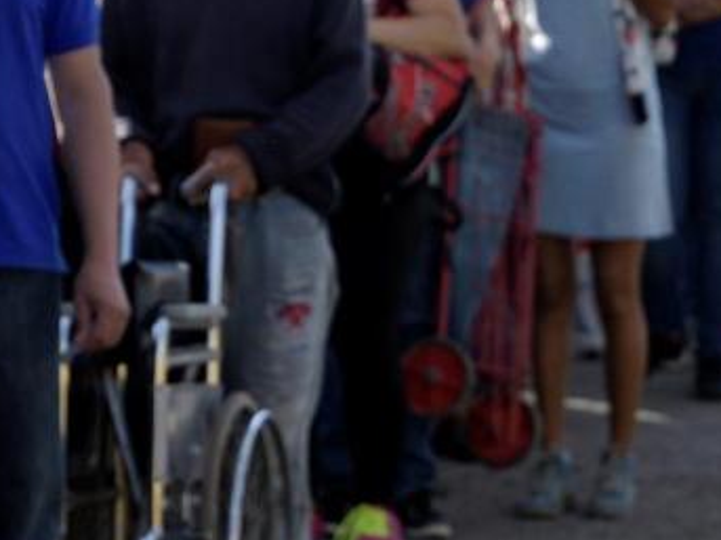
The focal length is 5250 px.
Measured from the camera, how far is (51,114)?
1040 cm

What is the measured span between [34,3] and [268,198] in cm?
172

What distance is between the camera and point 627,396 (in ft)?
49.3

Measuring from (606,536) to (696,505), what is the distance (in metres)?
0.61

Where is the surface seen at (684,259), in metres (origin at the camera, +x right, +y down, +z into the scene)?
(1.11, -0.04, 18.03)

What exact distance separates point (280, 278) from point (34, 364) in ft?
5.52

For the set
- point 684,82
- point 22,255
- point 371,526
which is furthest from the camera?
point 684,82

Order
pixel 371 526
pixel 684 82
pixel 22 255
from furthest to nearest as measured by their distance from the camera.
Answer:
pixel 684 82, pixel 371 526, pixel 22 255

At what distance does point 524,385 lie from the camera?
15.2 metres

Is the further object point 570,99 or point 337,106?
point 570,99

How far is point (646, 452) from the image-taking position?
53.5ft

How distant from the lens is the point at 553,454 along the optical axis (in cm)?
1511

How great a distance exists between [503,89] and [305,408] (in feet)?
11.8

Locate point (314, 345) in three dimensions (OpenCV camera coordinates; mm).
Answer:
(-105, 171, 11904)

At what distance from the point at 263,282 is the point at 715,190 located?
609cm

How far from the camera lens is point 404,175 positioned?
14156 millimetres

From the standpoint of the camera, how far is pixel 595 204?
1506 centimetres

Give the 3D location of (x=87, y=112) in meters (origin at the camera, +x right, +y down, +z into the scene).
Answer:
(-0.54, -0.31, 10.46)

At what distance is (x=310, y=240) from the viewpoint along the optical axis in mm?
11893

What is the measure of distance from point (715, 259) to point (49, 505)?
7556 millimetres

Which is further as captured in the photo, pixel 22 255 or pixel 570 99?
pixel 570 99

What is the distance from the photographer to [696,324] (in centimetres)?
1785

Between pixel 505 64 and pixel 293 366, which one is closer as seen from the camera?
pixel 293 366
